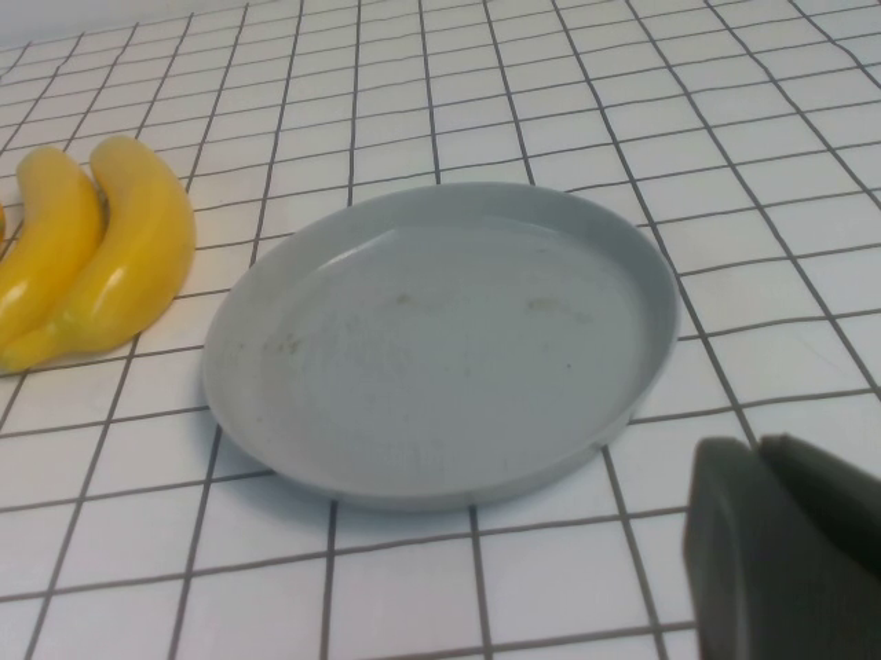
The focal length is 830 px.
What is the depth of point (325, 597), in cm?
27.3
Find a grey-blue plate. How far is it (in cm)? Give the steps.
Pixel: (441, 338)
Edges: (202, 368), (678, 325)
Apparent size = √((678 - 202)² + (368 - 325)²) = 478 px
Physical size ≈ 19.1 cm
Distance = focal length × physical size / apparent size = 830 × 19.1 / 478 = 33.2 cm
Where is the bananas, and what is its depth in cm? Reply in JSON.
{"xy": [97, 248], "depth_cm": 41.6}
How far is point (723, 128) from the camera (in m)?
0.449
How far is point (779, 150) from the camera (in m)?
0.424
